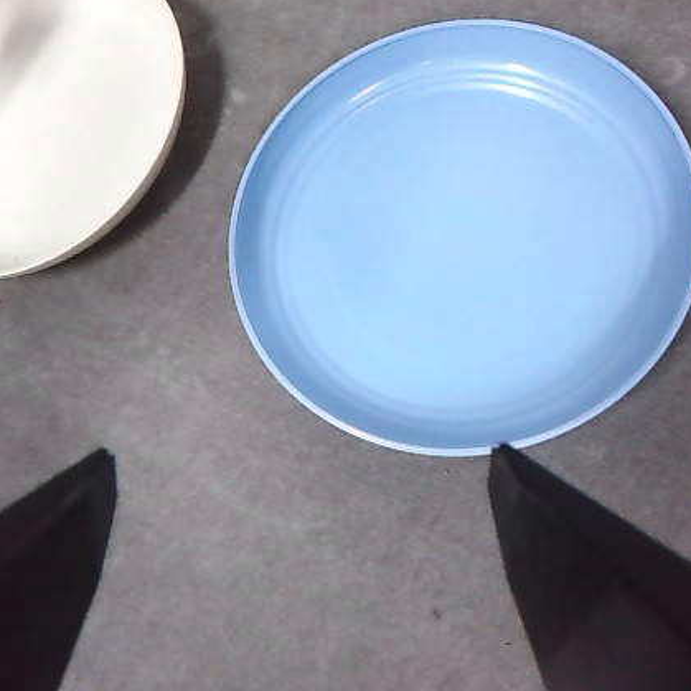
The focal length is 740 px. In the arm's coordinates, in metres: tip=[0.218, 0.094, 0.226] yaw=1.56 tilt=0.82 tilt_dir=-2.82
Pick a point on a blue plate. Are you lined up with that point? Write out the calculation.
Blue plate: at (465, 225)
Where the gripper would land if it went straight down: (463, 549)
Error right in the picture ≈ 0.013 m
Error up in the picture ≈ 0.139 m
Picture right, in the arm's axes = (cos(yaw), sin(yaw)) = (cos(1.56), sin(1.56)) = (0.011, 1.000)
Picture up, in the arm's axes = (-sin(yaw), cos(yaw)) = (-1.000, 0.011)
Move = error right × picture right + error up × picture up = 0.013 × (0.011, 1.000) + 0.139 × (-1.000, 0.011) = (-0.139, 0.015) m
Goal = tip + move = (0.218, 0.094) + (-0.139, 0.015) = (0.079, 0.109) m
Distance to move = √((-0.139)² + 0.015²) = 0.140 m
Lined up (within 0.02 m)? 0.140 ≥ 0.02, so no
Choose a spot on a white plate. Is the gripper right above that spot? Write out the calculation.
White plate: at (12, 150)
Where the gripper would land if it went straight down: (463, 549)
Error right in the picture ≈ -0.234 m
Error up in the picture ≈ 0.215 m
Picture right, in the arm's axes = (cos(yaw), sin(yaw)) = (cos(1.56), sin(1.56)) = (0.011, 1.000)
Picture up, in the arm's axes = (-sin(yaw), cos(yaw)) = (-1.000, 0.011)
Move = error right × picture right + error up × picture up = -0.234 × (0.011, 1.000) + 0.215 × (-1.000, 0.011) = (-0.218, -0.232) m
Goal = tip + move = (0.218, 0.094) + (-0.218, -0.232) = (0.000, -0.138) m
Distance to move = √((-0.218)² + (-0.232)²) = 0.318 m
Lined up (within 0.02 m)? 0.318 ≥ 0.02, so no
